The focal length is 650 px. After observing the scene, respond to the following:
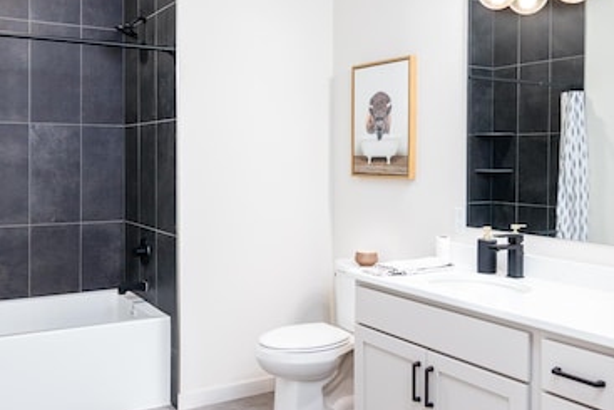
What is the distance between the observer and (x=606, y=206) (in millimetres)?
2458

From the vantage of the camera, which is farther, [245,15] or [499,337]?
[245,15]

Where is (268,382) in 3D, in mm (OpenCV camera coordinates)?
(-227, 1023, 3720)

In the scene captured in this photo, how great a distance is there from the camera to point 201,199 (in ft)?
11.3

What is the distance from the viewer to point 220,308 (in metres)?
3.54

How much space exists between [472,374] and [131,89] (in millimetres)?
2726

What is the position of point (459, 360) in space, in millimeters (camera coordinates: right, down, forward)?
(521, 538, 2283)

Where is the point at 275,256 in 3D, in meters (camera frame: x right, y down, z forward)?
(-0.19, 0.30, 3.73)

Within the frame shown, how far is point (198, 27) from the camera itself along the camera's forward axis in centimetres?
341

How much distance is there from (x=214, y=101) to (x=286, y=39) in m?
0.59

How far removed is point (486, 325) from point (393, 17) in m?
1.81

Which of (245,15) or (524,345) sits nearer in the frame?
(524,345)

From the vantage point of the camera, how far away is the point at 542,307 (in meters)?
2.17

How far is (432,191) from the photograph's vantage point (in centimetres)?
318

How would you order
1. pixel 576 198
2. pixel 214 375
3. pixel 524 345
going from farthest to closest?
pixel 214 375 > pixel 576 198 > pixel 524 345

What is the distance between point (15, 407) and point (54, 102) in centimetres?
181

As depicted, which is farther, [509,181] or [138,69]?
[138,69]

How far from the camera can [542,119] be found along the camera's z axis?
2.70 m

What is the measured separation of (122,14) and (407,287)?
2.71 metres

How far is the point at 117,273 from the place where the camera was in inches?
162

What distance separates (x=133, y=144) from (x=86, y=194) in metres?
0.44

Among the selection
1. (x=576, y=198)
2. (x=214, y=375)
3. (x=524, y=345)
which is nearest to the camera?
(x=524, y=345)

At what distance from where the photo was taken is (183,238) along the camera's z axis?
3.40 m
